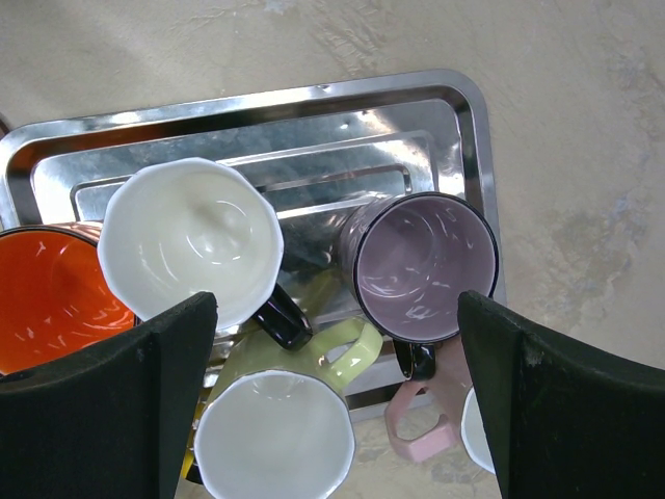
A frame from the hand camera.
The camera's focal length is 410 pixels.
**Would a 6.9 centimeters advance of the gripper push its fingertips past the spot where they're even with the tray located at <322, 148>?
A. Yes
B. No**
B

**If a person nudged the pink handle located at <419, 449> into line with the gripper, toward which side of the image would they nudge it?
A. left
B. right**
A

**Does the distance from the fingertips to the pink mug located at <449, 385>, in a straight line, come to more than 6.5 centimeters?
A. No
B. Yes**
B

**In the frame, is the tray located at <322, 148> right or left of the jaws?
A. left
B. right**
A

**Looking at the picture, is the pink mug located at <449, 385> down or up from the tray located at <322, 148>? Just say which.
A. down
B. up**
A

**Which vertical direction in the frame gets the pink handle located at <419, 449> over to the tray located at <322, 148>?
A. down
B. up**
B

